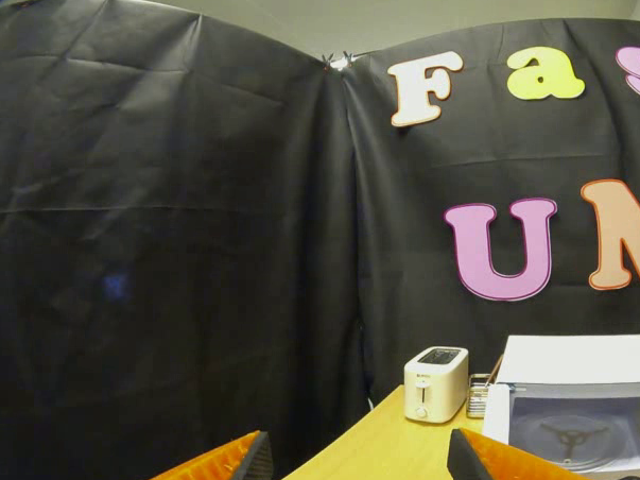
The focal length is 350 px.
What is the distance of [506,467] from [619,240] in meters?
0.833

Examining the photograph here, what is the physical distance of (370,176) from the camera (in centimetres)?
104.2

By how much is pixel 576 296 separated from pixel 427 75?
2.887 ft

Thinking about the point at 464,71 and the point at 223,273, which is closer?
the point at 223,273

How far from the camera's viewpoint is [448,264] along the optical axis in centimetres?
86.5

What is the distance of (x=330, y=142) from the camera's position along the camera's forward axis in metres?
1.050

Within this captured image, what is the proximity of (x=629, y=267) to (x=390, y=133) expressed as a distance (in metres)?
0.823

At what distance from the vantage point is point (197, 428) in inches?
21.69

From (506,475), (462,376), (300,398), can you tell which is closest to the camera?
(506,475)

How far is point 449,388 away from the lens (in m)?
0.565

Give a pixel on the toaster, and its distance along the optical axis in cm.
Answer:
[435,383], 56.4 cm

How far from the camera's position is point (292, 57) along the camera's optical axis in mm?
1004

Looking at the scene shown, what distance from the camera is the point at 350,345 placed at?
38.15 inches

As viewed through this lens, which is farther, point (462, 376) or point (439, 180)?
point (439, 180)

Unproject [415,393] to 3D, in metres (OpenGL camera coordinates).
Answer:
(0.186, -0.342, -0.585)

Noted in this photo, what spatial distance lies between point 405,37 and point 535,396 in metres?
1.420

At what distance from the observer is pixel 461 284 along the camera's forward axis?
0.840 metres

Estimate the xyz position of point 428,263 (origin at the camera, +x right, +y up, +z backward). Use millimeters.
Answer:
(298, -71, -900)
